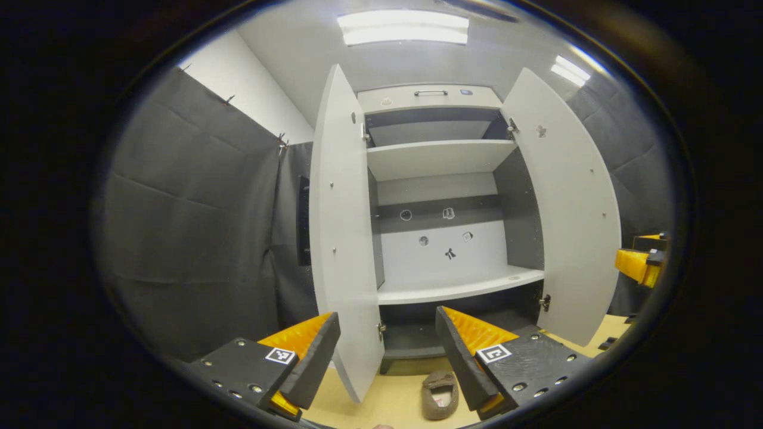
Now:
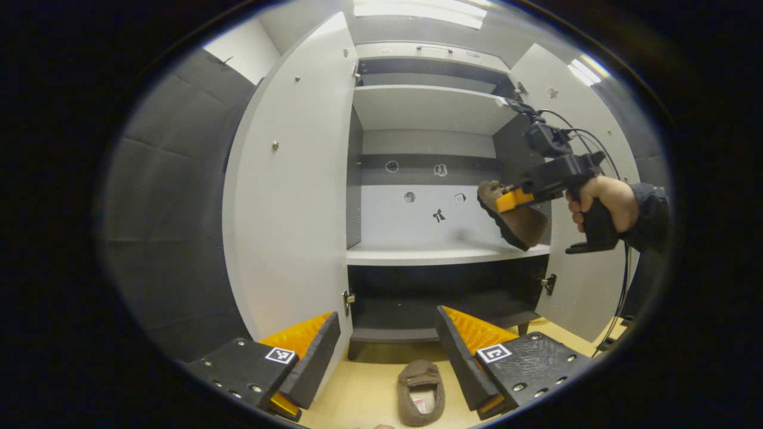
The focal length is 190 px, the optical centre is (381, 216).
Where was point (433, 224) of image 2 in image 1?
[445, 262]
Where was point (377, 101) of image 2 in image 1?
[387, 158]
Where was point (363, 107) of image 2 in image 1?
[375, 164]
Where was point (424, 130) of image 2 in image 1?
[430, 176]
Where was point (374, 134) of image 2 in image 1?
[387, 185]
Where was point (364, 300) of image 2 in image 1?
[393, 327]
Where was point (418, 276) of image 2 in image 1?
[436, 305]
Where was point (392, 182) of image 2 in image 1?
[407, 229]
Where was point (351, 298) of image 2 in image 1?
[383, 327]
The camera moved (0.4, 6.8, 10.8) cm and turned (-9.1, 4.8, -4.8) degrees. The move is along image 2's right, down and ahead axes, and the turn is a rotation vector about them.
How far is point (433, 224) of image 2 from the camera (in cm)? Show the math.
In image 1: (445, 262)
Lens distortion: too large to triangulate
Estimated depth ≈ 59.5 cm
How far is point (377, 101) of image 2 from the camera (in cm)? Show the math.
In image 1: (387, 158)
Lens distortion: too large to triangulate
Estimated depth ≈ 45.3 cm
